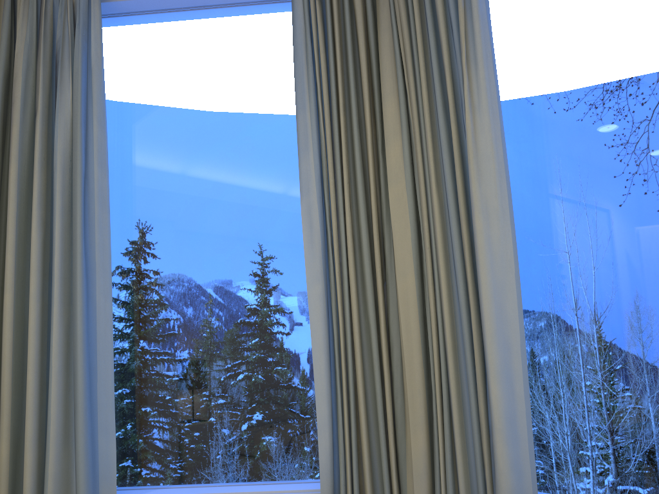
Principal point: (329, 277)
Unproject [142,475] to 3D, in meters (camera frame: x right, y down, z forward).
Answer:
(-0.53, 0.56, 1.61)

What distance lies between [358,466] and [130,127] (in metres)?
1.21

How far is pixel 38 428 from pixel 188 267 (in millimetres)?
579

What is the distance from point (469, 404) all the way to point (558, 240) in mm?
434

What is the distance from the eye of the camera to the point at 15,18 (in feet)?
5.52

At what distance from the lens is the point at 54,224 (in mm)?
1549

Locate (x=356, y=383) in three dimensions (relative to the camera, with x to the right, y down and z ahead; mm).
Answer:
(71, 283, 1517)

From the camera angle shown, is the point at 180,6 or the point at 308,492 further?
the point at 180,6

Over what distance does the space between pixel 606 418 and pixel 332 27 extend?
1.23 meters

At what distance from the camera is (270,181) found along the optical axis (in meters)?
1.70

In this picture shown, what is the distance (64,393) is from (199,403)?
0.35 metres

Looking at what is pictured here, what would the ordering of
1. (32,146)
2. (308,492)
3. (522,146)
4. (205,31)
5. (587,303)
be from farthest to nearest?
(205,31), (32,146), (308,492), (522,146), (587,303)

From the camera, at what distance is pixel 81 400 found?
4.88 ft

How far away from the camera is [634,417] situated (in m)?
1.16

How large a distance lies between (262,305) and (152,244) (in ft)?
1.25

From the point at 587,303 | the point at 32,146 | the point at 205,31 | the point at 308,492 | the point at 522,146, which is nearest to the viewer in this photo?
the point at 587,303

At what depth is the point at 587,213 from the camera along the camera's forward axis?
1.25 metres

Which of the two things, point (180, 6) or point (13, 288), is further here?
point (180, 6)

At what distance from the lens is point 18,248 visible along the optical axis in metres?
1.56

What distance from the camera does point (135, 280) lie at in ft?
5.53

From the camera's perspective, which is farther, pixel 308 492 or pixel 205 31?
pixel 205 31

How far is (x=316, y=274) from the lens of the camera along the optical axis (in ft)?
4.99

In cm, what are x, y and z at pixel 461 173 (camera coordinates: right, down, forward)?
(32, -25, 137)
